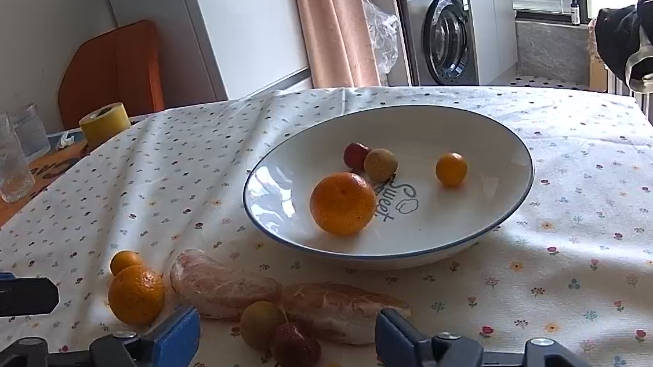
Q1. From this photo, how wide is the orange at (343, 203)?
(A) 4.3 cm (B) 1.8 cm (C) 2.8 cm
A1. (A)

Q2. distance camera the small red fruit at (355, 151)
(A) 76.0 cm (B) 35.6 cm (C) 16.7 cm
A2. (B)

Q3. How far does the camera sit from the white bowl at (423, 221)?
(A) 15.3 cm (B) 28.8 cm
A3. (B)

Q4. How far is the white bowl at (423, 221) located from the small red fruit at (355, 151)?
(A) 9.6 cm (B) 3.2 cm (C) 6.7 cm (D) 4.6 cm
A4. (A)

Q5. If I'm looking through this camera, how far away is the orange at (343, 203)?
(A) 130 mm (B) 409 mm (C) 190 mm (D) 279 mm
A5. (D)

